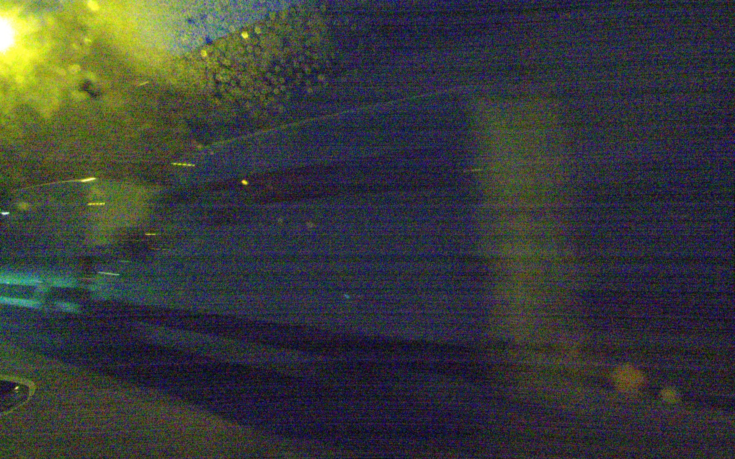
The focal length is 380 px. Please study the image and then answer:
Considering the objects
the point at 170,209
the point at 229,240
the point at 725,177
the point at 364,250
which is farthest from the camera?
the point at 725,177

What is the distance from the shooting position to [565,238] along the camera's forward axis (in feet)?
26.0

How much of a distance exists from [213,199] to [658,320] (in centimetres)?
673

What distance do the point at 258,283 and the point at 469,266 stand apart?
6.40 ft

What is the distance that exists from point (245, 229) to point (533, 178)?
2592 millimetres

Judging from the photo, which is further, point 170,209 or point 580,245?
point 580,245

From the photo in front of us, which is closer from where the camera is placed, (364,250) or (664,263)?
(364,250)

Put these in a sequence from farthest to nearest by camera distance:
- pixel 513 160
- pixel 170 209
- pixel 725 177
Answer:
1. pixel 725 177
2. pixel 170 209
3. pixel 513 160

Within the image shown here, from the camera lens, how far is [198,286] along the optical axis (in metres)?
3.92

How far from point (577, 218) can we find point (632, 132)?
186cm

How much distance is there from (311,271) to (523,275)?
5.38 ft

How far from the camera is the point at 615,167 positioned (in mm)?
7451

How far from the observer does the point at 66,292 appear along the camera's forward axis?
6.18 m

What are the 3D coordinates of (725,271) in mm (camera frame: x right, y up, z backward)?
(6277, -582, -6599)

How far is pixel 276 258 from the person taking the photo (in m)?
3.36

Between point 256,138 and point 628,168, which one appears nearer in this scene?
point 256,138

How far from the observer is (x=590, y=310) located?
695 cm

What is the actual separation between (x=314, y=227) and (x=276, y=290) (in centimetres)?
65

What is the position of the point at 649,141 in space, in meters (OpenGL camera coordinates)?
(5.37, 1.74, -7.17)

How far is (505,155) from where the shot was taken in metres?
2.48

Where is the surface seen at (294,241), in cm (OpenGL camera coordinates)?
(-65, -4, -330)

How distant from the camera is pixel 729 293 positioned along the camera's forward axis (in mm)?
6581

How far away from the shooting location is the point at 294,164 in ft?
11.2
